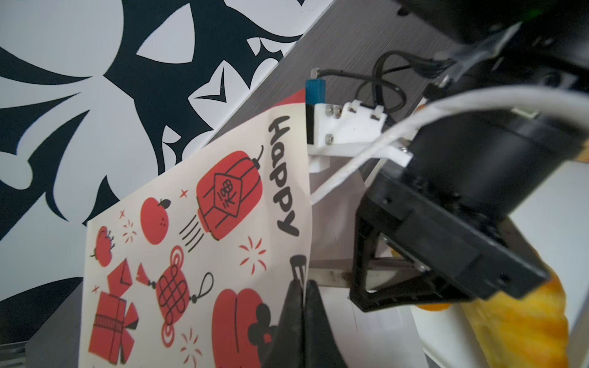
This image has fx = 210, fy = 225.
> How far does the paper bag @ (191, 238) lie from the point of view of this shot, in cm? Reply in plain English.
The distance between the lens and the paper bag @ (191, 238) is 15.1 centimeters.
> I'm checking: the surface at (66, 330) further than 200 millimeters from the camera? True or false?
true
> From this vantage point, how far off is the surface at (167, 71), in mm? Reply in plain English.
The camera is separated from the surface at (167, 71) by 364 millimeters.
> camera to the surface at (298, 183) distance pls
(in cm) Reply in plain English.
The surface at (298, 183) is at a depth of 11.0 centimeters.
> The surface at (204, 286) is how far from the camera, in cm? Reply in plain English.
In camera coordinates, the surface at (204, 286) has a depth of 12.9 centimeters.
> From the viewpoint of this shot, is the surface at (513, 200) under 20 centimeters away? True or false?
true
